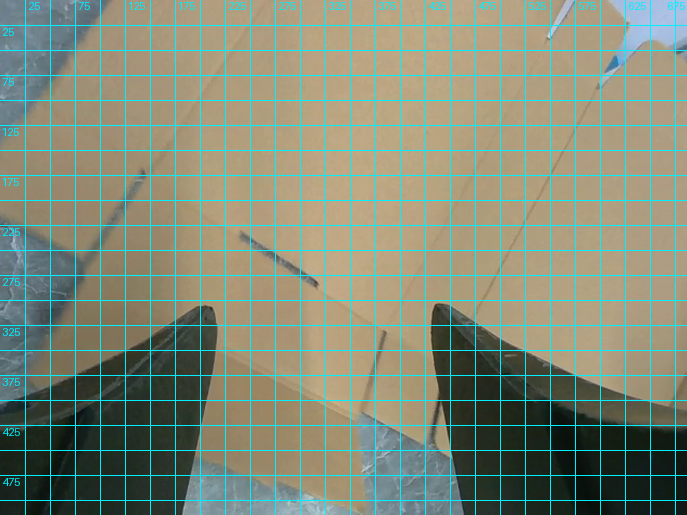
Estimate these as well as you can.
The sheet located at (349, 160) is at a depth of 31.1 cm.
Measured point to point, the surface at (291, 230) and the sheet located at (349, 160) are 6.3 cm apart.
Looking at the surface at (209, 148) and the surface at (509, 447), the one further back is the surface at (209, 148).
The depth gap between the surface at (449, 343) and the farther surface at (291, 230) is 16.2 cm.
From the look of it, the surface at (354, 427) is 28.7 cm from the camera.
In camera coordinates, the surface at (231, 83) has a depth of 28.3 cm.
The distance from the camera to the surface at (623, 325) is 37.1 cm.
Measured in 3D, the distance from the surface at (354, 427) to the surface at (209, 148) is 19.0 cm.
